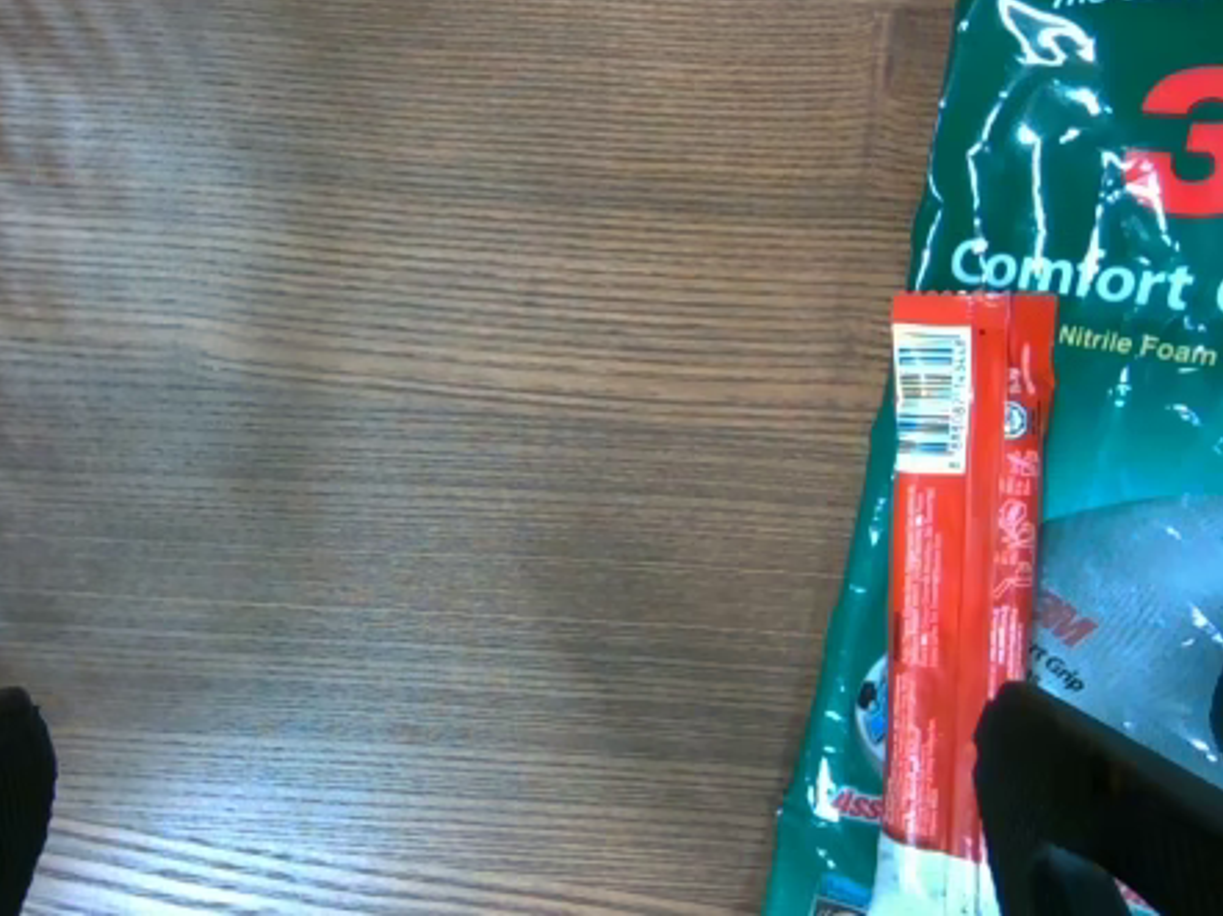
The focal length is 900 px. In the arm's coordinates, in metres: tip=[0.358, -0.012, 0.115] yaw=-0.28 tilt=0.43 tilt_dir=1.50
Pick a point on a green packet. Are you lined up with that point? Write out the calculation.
Green packet: pixel (1166, 156)
Going straight down, the gripper lands at: (562, 541)
Error right in the picture: about 0.124 m
Error up in the picture: about 0.087 m
Picture right, in the arm's axes = (cos(yaw), sin(yaw)) = (cos(-0.28), sin(-0.28)) = (0.961, -0.276)
Picture up, in the arm's axes = (-sin(yaw), cos(yaw)) = (0.276, 0.961)
Move = error right * picture right + error up * picture up = 0.124 * (0.961, -0.276) + 0.087 * (0.276, 0.961) = (0.143, 0.049) m
Target = tip + move = (0.358, -0.012) + (0.143, 0.049) = (0.501, 0.037) m
Length of the move = sqrt(0.143^2 + 0.049^2) = 0.151 m
Lined up (within 0.02 m)? 0.151 >= 0.02, so no
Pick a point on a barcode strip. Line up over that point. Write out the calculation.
Barcode strip: pixel (933, 350)
Going straight down, the gripper lands at: (562, 541)
Error right in the picture: about 0.081 m
Error up in the picture: about 0.047 m
Picture right, in the arm's axes = (cos(yaw), sin(yaw)) = (cos(-0.28), sin(-0.28)) = (0.961, -0.276)
Picture up, in the arm's axes = (-sin(yaw), cos(yaw)) = (0.276, 0.961)
Move = error right * picture right + error up * picture up = 0.081 * (0.961, -0.276) + 0.047 * (0.276, 0.961) = (0.091, 0.023) m
Target = tip + move = (0.358, -0.012) + (0.091, 0.023) = (0.449, 0.011) m
Length of the move = sqrt(0.091^2 + 0.023^2) = 0.094 m
Already lined up (within 0.02 m)? 0.094 >= 0.02, so no
